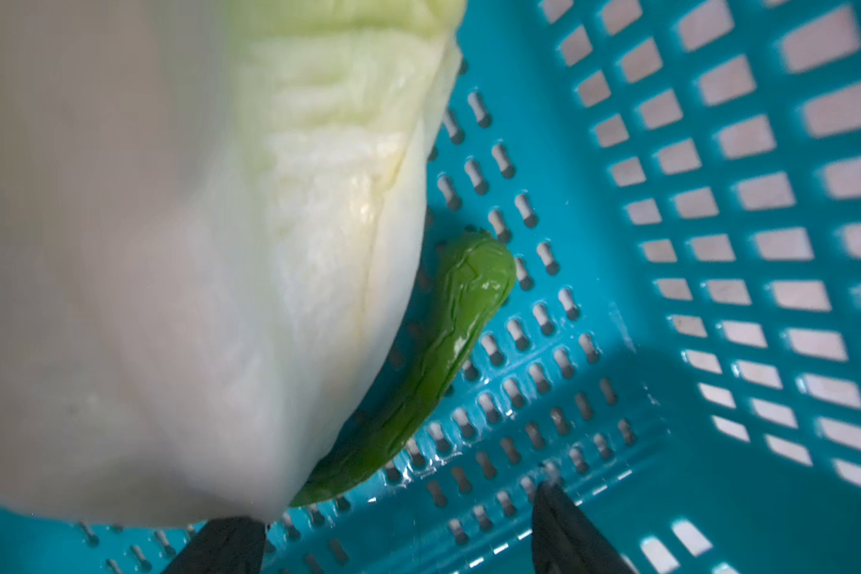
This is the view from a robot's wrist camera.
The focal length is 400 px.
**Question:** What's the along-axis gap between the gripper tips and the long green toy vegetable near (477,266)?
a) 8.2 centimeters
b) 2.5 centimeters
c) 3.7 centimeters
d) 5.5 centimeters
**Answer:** c

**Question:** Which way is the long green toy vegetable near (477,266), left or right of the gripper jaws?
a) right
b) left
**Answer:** a

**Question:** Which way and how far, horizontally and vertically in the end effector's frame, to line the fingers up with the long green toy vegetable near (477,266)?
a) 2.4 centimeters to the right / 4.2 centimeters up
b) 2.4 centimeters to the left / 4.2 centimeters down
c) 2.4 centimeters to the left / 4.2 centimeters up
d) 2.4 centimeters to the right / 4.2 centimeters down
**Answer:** a

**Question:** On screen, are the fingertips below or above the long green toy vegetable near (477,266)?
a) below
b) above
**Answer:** a

